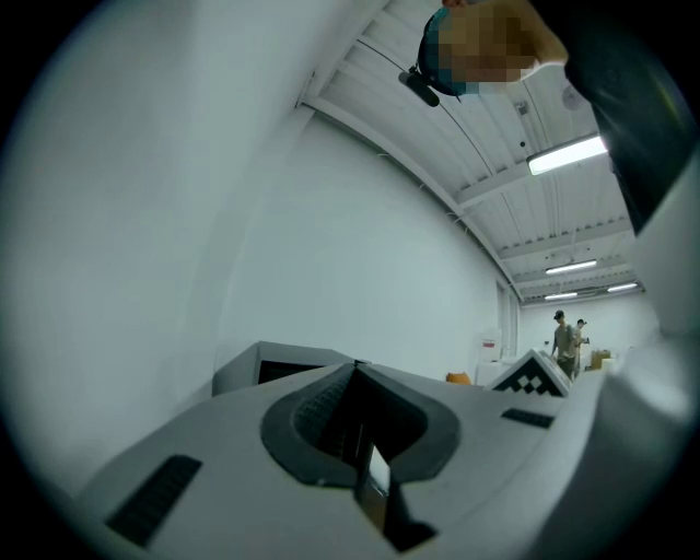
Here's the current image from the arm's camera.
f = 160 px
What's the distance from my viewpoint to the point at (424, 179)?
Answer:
146.8cm
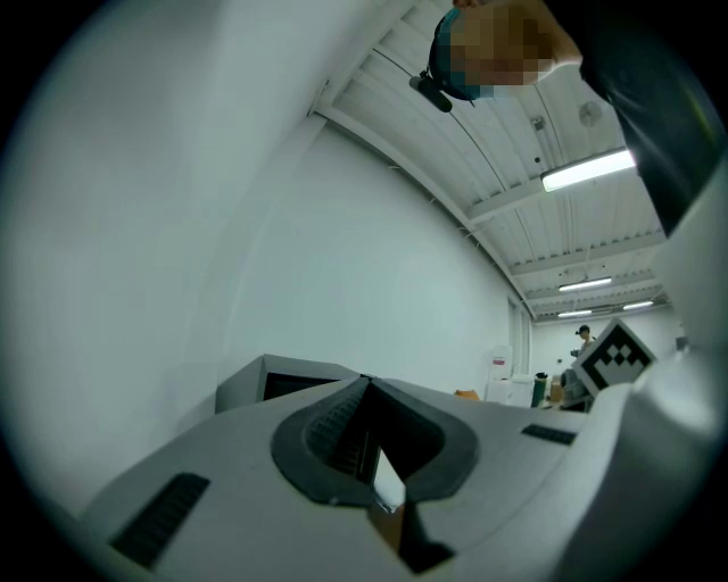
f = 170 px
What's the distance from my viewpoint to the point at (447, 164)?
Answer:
136.0cm
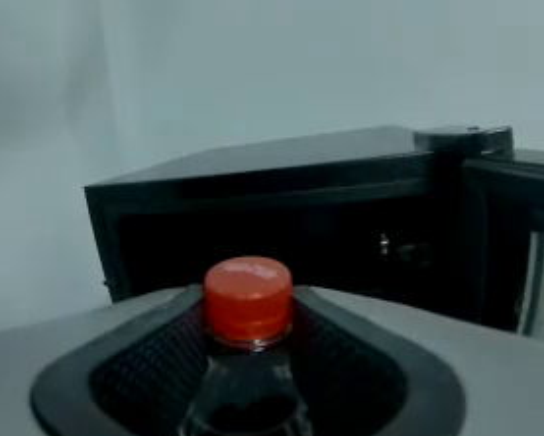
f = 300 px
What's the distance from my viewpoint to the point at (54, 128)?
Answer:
54.8cm
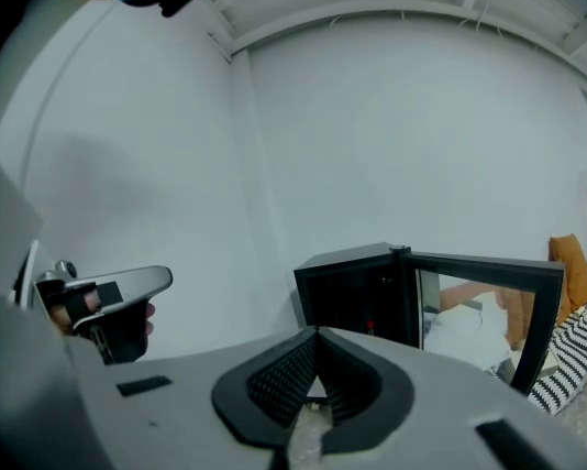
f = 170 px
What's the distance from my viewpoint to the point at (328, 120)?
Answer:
83.2cm
